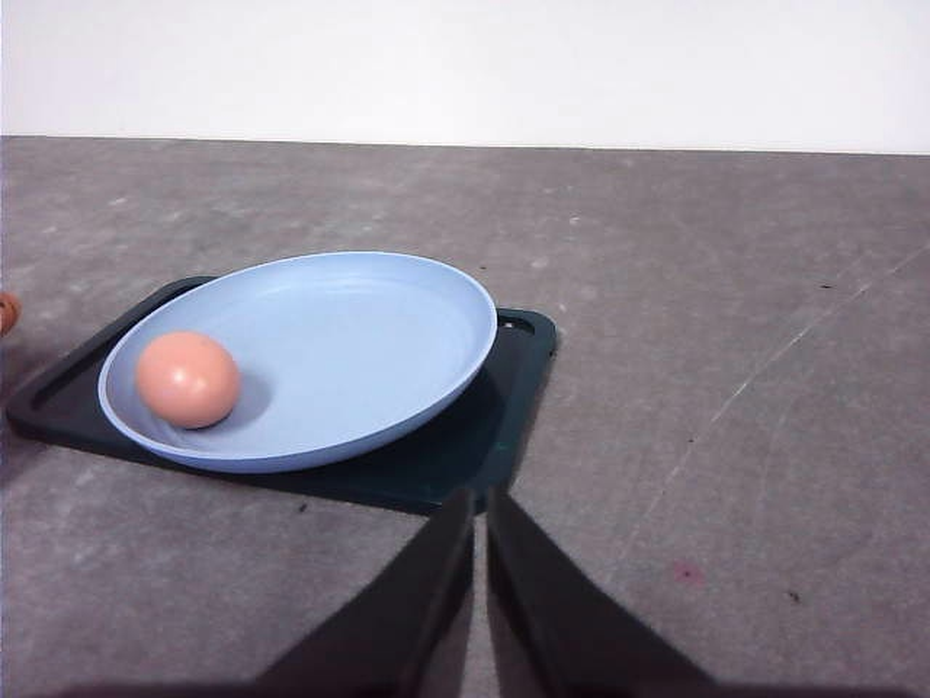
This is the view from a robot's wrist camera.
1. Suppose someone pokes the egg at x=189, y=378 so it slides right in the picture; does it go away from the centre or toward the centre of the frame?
Toward the centre.
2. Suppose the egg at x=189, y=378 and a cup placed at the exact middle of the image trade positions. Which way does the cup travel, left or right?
Left.
